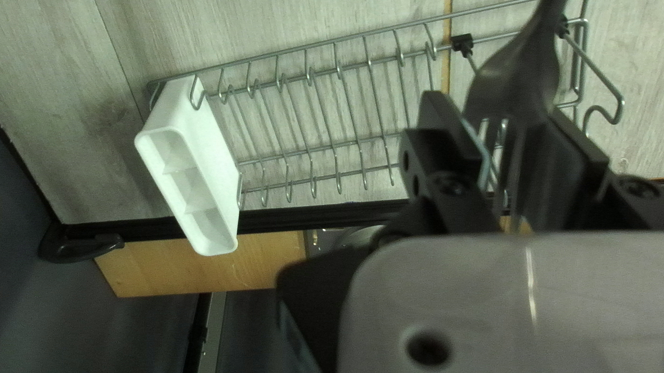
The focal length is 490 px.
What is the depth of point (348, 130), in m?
0.510
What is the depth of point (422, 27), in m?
0.439
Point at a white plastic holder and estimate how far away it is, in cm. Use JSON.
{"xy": [180, 143], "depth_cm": 40.5}
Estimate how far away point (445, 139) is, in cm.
13.4
